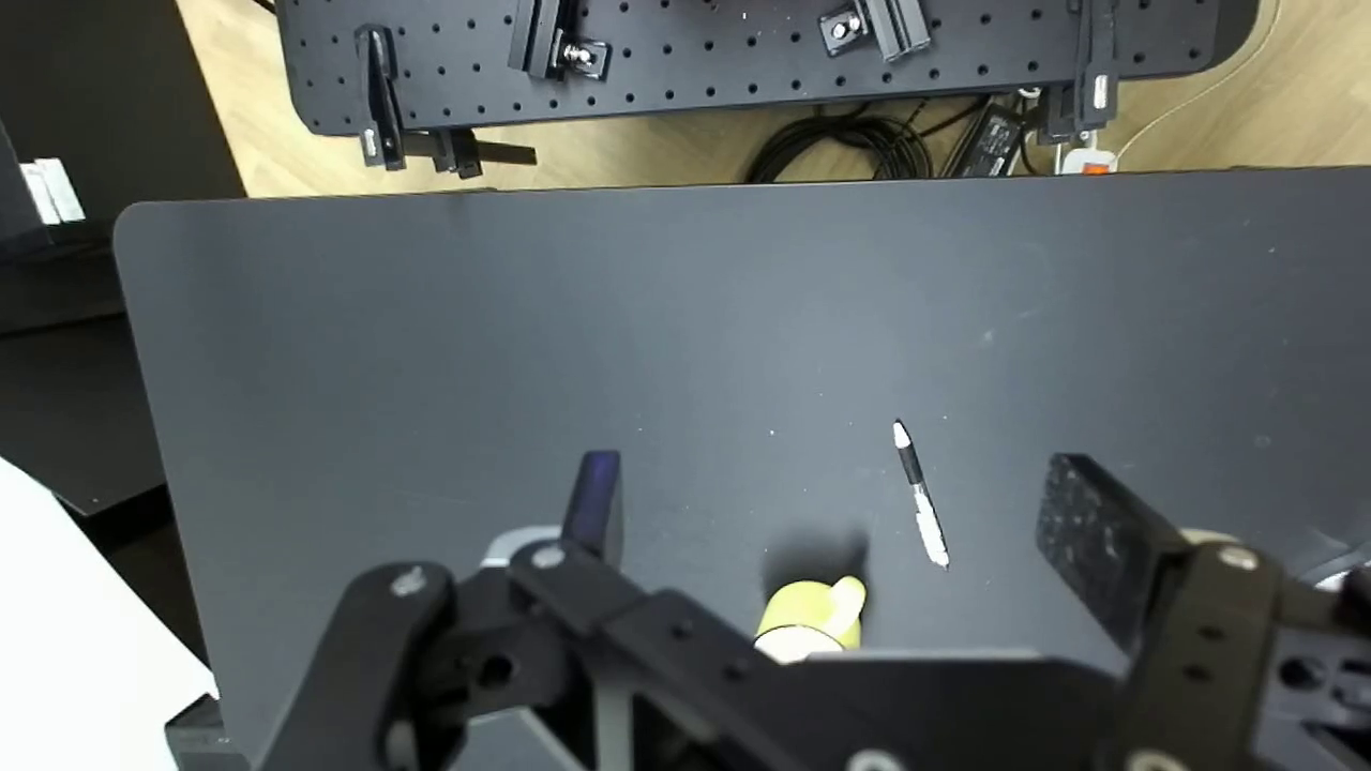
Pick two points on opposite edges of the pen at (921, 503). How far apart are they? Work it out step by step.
Actual span ≈ 13.6 cm
Endpoints: (895, 421), (942, 567)
Apparent span = √((942 − 895)² + (567 − 421)²) = 153 px
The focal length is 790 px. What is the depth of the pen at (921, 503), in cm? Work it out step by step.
Depth = focal length × actual span ÷ apparent span = 790 × 13.6 ÷ 153 = 70.2 cm
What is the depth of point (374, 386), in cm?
77.4
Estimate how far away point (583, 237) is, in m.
0.676
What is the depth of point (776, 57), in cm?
57.7
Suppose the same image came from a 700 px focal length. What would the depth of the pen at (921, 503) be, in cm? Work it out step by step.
Depth = focal length × actual span ÷ apparent span = 700 × 13.6 ÷ 153 = 62.2 cm
